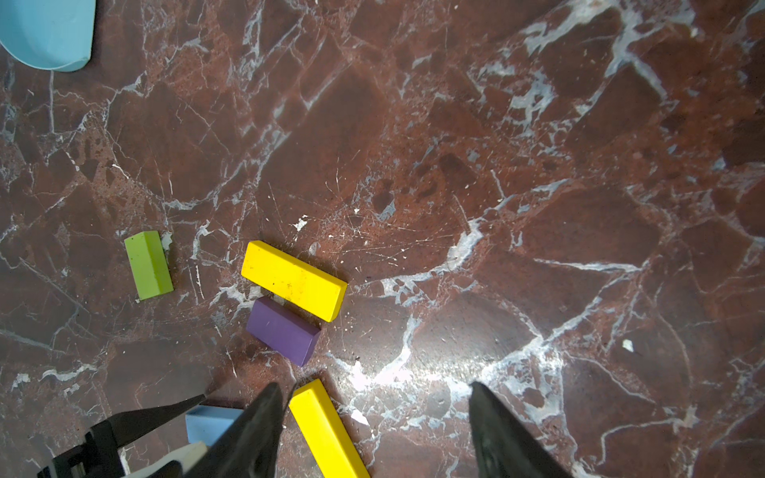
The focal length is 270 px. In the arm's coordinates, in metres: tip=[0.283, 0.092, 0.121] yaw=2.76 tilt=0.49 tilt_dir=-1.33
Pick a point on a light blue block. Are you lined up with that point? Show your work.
Light blue block: at (208, 420)
Going straight down, the gripper lands at: (421, 299)
Gap right in the image ≈ -0.197 m
Gap up in the image ≈ -0.126 m
Image right, in the arm's axes = (cos(yaw), sin(yaw)) = (cos(2.76), sin(2.76)) = (-0.928, 0.372)
Image up, in the arm's axes = (-sin(yaw), cos(yaw)) = (-0.372, -0.928)
Move = gap right × image right + gap up × image up = -0.197 × (-0.928, 0.372) + (-0.126) × (-0.372, -0.928) = (0.230, 0.044) m
Goal = tip + move = (0.283, 0.092) + (0.230, 0.044) = (0.513, 0.136) m
Length of the move = √(0.230² + 0.044²) = 0.234 m
Lined up (within 0.02 m)? 0.234 ≥ 0.02, so no
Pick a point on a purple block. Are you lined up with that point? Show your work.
Purple block: at (288, 334)
Going straight down, the gripper lands at: (421, 299)
Gap right in the image ≈ -0.108 m
Gap up in the image ≈ -0.035 m
Image right, in the arm's axes = (cos(yaw), sin(yaw)) = (cos(2.76), sin(2.76)) = (-0.928, 0.372)
Image up, in the arm's axes = (-sin(yaw), cos(yaw)) = (-0.372, -0.928)
Move = gap right × image right + gap up × image up = -0.108 × (-0.928, 0.372) + (-0.035) × (-0.372, -0.928) = (0.113, -0.008) m
Goal = tip + move = (0.283, 0.092) + (0.113, -0.008) = (0.396, 0.084) m
Length of the move = √(0.113² + (-0.008)²) = 0.113 m
Lined up (within 0.02 m)? 0.113 ≥ 0.02, so no
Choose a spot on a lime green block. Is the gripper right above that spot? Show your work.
Lime green block: at (142, 244)
Going straight down, the gripper lands at: (421, 299)
Gap right in the image ≈ -0.271 m
Gap up in the image ≈ 0.030 m
Image right, in the arm's axes = (cos(yaw), sin(yaw)) = (cos(2.76), sin(2.76)) = (-0.928, 0.372)
Image up, in the arm's axes = (-sin(yaw), cos(yaw)) = (-0.372, -0.928)
Move = gap right × image right + gap up × image up = -0.271 × (-0.928, 0.372) + 0.030 × (-0.372, -0.928) = (0.240, -0.129) m
Goal = tip + move = (0.283, 0.092) + (0.240, -0.129) = (0.523, -0.037) m
Length of the move = √(0.240² + (-0.129)²) = 0.272 m
Lined up (within 0.02 m)? 0.272 ≥ 0.02, so no
